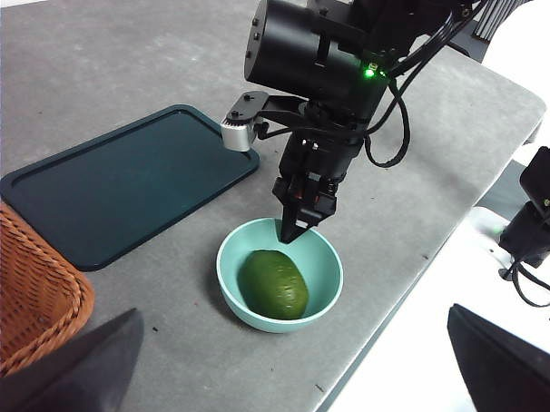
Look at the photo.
- Would a 5 inches advance along the gripper axis move the fingertips beyond the level of the bowl seen at (x=327, y=262)? Reply YES or NO.
- NO
- Moving left or right — which one takes the gripper away from the bowl seen at (x=327, y=262)?
- left
- Is the dark teal tray seen at (x=128, y=181) positioned on the right or on the left of the bowl seen at (x=327, y=262), as seen in the image?
- left
